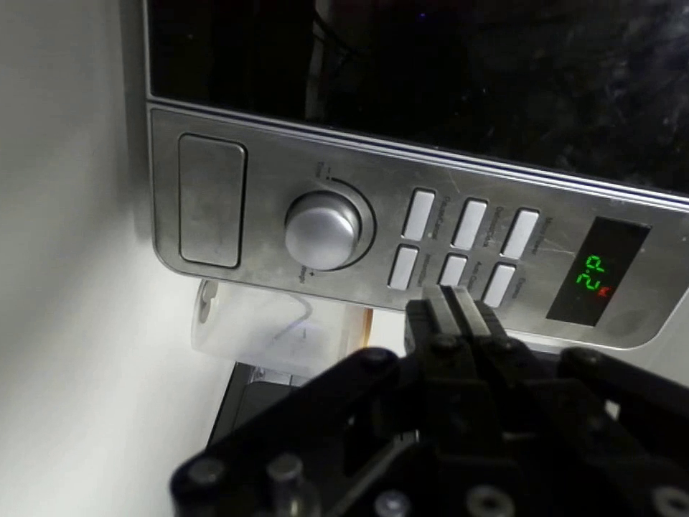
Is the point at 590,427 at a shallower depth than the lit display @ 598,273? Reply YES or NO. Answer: YES.
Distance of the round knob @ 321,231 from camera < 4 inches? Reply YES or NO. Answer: NO.
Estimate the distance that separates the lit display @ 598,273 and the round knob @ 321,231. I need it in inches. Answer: 4.8 inches.
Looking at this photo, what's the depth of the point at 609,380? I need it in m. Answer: 0.114 meters.
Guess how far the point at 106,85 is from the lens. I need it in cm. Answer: 20.1 centimeters.
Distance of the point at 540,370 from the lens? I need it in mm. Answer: 116 millimeters.
